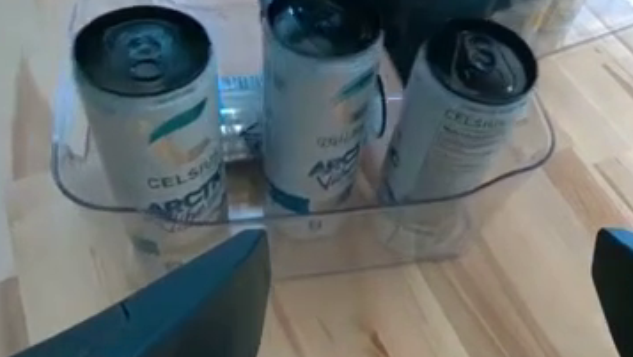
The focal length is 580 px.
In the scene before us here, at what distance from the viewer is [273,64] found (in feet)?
0.867

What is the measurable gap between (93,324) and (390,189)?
27.2cm

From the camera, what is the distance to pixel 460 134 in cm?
26.4

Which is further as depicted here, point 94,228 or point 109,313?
point 94,228

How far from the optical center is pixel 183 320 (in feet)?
0.241

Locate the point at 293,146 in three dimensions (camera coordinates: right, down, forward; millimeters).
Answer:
(-11, -16, 295)

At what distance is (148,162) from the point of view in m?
0.255

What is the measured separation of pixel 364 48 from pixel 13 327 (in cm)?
24.6

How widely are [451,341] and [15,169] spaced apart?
0.986 ft

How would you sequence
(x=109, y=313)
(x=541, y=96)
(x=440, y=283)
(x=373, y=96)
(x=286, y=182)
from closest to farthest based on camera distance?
1. (x=109, y=313)
2. (x=373, y=96)
3. (x=286, y=182)
4. (x=440, y=283)
5. (x=541, y=96)

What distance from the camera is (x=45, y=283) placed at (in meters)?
0.354

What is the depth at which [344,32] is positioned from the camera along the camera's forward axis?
10.17 inches

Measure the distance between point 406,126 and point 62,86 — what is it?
28.2cm

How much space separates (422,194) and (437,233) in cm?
5.6

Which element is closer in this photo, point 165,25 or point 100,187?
point 165,25

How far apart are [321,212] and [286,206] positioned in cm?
2.2

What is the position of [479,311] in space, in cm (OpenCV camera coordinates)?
(10.3, 8.4, 35.6)

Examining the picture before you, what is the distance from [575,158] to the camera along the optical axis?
435 millimetres

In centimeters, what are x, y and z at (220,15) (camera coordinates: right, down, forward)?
(-8.1, -14.2, 50.5)

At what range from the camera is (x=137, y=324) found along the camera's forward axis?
0.072 metres

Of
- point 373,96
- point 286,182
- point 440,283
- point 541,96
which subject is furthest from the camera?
point 541,96

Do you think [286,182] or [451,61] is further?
[286,182]

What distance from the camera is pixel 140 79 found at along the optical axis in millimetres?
230
